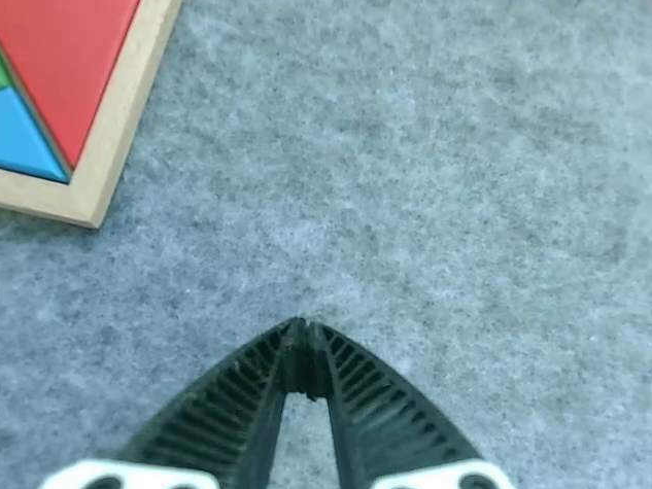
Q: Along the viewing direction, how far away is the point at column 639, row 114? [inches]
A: approx. 6.9 in
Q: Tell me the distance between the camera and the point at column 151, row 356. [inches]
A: approx. 5.4 in
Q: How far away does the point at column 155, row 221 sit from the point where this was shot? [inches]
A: approx. 5.8 in
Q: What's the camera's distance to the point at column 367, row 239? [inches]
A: approx. 6.0 in
